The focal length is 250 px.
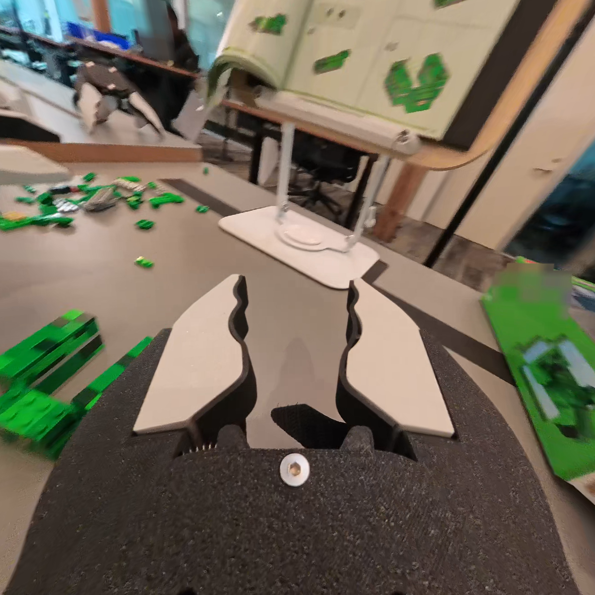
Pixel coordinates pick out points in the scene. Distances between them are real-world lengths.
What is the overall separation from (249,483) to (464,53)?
1.131ft

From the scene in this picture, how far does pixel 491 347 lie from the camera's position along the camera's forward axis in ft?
0.96

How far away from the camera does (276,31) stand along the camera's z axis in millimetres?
254

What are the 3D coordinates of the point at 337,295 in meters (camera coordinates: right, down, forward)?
(0.049, -0.002, 0.303)

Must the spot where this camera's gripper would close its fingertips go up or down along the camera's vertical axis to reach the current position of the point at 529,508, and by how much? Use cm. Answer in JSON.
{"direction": "down", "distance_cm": 5.0}

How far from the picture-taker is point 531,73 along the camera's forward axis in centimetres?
20.7

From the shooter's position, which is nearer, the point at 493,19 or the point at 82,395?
the point at 82,395

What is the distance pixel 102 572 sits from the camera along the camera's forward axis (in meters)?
0.04

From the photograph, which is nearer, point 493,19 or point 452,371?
point 452,371

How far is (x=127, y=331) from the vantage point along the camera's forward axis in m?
0.20

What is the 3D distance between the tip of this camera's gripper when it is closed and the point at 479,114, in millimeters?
238

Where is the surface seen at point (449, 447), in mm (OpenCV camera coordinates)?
(35, 34, 57)

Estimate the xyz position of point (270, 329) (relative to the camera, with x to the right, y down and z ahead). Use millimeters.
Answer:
(-26, 30, 233)

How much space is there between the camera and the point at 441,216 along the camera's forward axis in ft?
10.69

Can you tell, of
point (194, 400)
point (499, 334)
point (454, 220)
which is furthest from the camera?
point (454, 220)

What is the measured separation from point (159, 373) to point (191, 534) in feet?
0.14

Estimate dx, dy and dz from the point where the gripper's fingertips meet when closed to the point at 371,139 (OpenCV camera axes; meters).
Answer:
(0.078, -0.156, 0.119)

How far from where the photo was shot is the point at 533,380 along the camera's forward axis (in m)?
0.23

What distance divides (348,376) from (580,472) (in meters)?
0.22

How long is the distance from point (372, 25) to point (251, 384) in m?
0.35

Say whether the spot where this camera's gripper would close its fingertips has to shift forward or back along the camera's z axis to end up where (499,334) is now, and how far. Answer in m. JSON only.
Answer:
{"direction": "forward", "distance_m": 0.159}

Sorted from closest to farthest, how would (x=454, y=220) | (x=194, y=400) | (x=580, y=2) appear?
(x=194, y=400), (x=580, y=2), (x=454, y=220)

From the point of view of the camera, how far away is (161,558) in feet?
0.13

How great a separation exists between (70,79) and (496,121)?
5.12 m

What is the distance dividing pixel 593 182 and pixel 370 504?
4.04 m

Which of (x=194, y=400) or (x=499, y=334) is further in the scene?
(x=499, y=334)

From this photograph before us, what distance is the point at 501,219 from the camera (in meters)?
2.92
